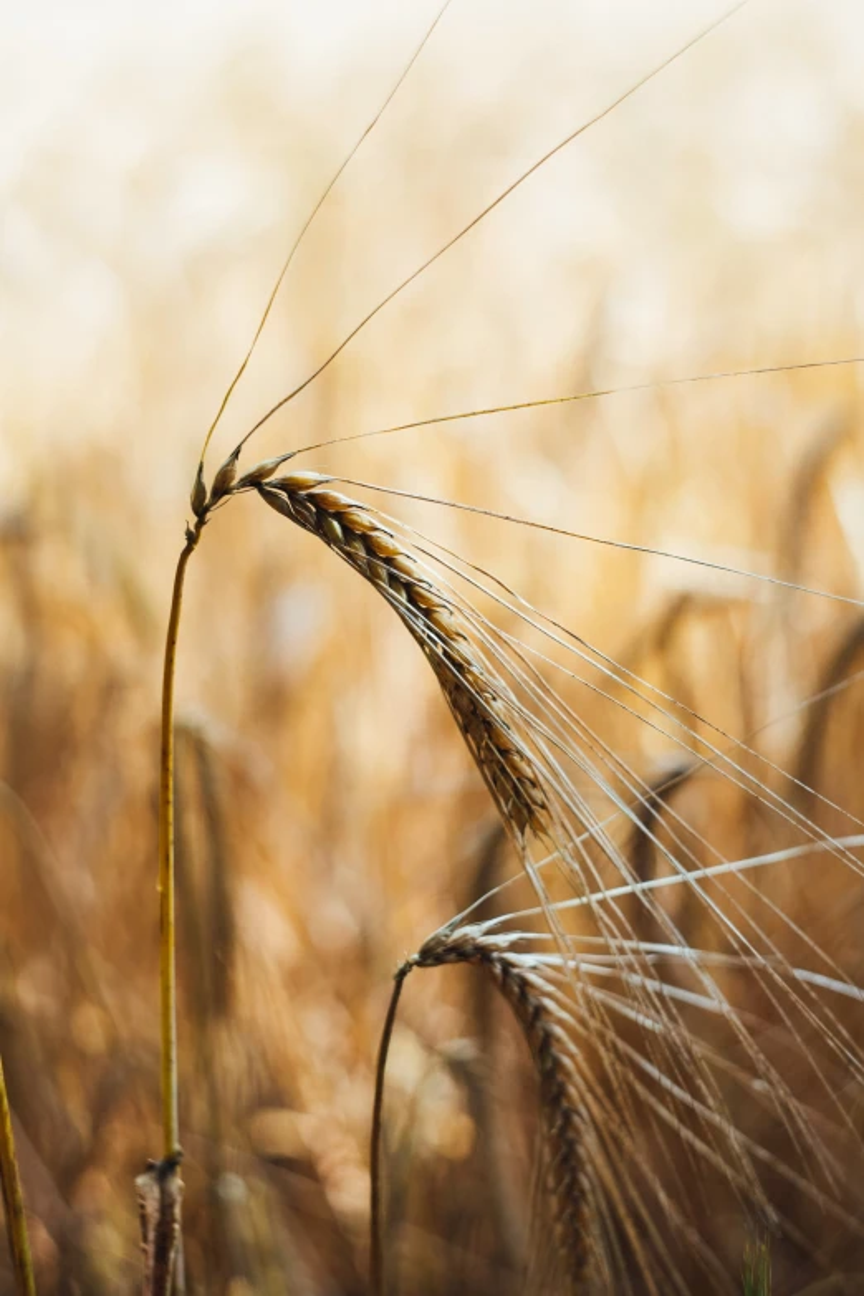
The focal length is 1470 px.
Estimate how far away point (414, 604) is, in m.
0.23
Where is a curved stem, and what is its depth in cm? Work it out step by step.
Position in the image: (169, 868)
Edge pixels: (164, 1156), (199, 520)
Apparent size = sqrt((199 - 164)**2 + (1156 - 520)**2) = 637 px
Real size ~ 9.8 cm
Depth = focal length * real size / apparent size = 1470 * 9.8 / 637 = 22.6 cm
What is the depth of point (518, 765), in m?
0.23
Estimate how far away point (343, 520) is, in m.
0.22
